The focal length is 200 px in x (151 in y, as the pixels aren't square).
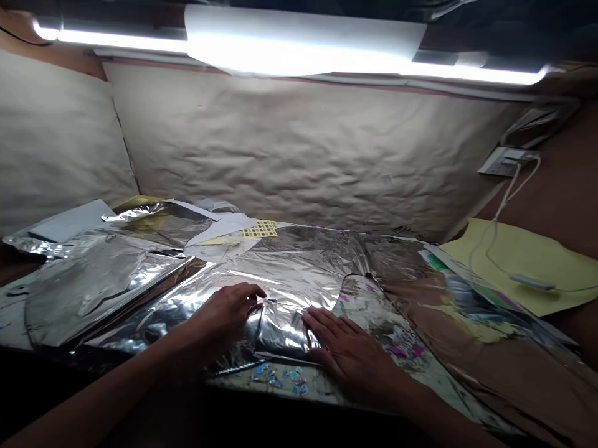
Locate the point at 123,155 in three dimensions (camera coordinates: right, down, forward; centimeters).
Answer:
(-56.8, -29.8, 56.1)

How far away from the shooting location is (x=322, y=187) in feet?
2.179

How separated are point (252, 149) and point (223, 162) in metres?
0.110

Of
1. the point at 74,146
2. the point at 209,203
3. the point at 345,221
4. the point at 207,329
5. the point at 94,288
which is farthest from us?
the point at 345,221

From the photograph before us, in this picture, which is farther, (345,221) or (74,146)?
(345,221)

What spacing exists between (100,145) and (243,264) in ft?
1.988

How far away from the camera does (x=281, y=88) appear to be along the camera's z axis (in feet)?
1.577

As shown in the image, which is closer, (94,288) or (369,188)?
(94,288)

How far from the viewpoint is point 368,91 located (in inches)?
19.34

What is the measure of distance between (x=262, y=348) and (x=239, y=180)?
23.30 inches

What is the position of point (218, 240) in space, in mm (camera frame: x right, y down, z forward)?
(-244, 64, 558)

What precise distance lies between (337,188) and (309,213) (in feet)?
0.507

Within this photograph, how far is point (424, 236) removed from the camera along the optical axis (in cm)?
80.9

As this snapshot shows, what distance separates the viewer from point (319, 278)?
490 mm

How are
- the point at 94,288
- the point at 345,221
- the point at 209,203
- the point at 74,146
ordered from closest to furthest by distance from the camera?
the point at 94,288, the point at 74,146, the point at 209,203, the point at 345,221

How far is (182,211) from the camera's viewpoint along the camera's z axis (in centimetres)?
65.9

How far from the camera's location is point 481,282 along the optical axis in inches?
22.37

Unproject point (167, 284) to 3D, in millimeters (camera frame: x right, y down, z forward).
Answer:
(-272, 166, 370)

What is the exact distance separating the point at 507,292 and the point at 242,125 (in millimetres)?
909

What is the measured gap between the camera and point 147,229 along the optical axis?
57.7cm

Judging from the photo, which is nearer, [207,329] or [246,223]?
[207,329]

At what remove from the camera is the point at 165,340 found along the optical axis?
0.240m

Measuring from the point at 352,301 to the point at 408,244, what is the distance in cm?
44.5
